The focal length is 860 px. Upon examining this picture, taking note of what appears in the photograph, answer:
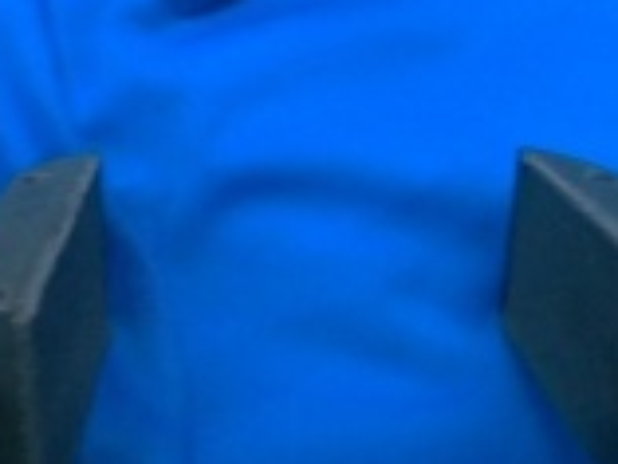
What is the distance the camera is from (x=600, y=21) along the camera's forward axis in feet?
0.424

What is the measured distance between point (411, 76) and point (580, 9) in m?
0.029

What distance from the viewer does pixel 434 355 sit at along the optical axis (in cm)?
10.1

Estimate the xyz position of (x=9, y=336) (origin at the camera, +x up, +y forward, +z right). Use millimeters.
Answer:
(-9, 68, -24)

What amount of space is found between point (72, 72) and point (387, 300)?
0.190 ft

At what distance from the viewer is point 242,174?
0.364ft

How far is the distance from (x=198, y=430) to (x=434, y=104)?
0.056 m

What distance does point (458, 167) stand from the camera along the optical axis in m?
0.113

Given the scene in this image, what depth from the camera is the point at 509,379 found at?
0.100 metres

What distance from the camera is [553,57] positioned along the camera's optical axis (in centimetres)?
12.7

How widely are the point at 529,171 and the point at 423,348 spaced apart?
0.023 metres

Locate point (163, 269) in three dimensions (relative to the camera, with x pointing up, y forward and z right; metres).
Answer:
(-0.005, 0.105, -0.018)

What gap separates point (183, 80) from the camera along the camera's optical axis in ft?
0.401

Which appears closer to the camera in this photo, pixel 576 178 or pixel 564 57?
pixel 576 178

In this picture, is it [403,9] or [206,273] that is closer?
[206,273]

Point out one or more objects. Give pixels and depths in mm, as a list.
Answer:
- cloth (328, 92): 121 mm

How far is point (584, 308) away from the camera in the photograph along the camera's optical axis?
0.087 m
